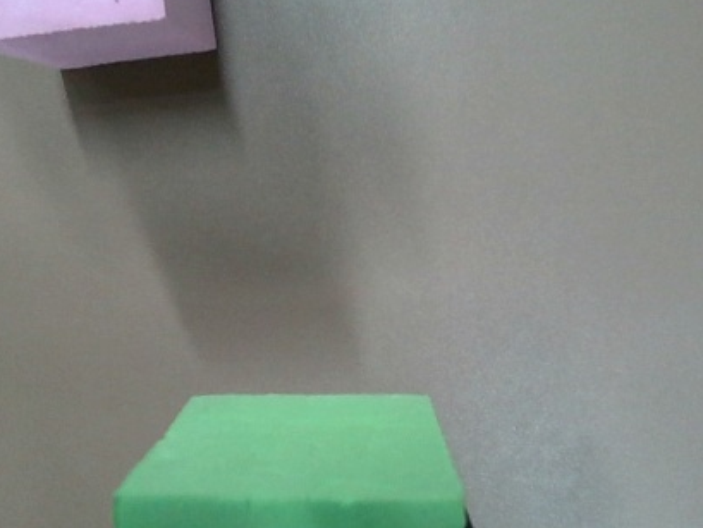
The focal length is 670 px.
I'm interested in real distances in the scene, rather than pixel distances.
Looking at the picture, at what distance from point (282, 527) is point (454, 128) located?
0.565 feet

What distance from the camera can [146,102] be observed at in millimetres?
248

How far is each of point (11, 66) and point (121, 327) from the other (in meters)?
0.10

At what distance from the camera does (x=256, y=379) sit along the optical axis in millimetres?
262

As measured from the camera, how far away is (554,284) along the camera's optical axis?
0.25 metres

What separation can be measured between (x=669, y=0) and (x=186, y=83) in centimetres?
17.3

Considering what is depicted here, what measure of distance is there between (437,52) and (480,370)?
0.12 m

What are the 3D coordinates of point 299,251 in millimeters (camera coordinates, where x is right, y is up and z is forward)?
(-19, 4, 253)

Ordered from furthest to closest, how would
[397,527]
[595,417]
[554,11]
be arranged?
[595,417]
[554,11]
[397,527]

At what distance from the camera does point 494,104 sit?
0.791ft

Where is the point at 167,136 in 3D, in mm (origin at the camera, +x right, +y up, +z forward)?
(-68, 47, 249)

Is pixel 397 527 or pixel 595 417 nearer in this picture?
pixel 397 527

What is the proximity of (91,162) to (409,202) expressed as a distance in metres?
0.12

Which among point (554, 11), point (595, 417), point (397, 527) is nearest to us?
point (397, 527)

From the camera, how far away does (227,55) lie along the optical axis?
0.799 ft

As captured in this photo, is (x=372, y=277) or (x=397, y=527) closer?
(x=397, y=527)

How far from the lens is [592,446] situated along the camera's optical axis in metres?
0.26

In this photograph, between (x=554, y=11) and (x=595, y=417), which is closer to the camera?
(x=554, y=11)

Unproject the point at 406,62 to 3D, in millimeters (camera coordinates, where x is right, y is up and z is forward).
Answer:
(20, 72, 241)

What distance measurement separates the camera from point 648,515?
26.2cm

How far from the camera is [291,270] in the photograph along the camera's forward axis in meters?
0.25

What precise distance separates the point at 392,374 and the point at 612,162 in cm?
11.3

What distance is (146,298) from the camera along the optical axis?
25.9 centimetres
